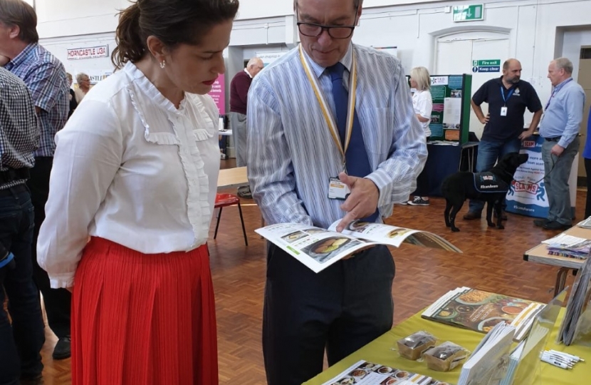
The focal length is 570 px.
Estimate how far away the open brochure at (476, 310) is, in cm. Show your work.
Edge pixels: (421, 316), (545, 304)
Actual size ≈ 38.8 cm
Size in the image = √((545 - 421)² + (316 - 304)²) = 125 px
Distance from the camera = focal length × actual size / size in the image = 570 × 38.8 / 125 = 176.9 cm
